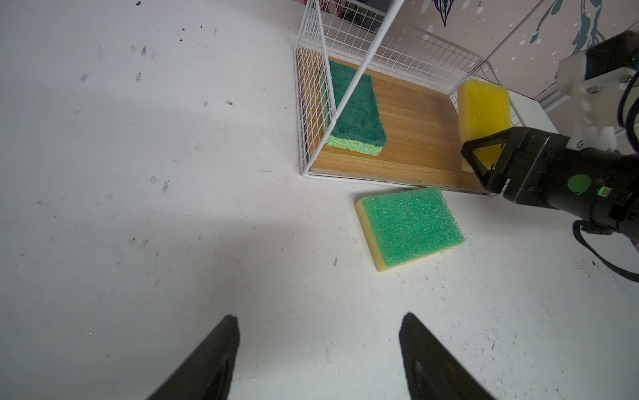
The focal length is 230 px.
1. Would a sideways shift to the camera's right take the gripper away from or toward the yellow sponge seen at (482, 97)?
toward
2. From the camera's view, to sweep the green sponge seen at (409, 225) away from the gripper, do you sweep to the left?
no
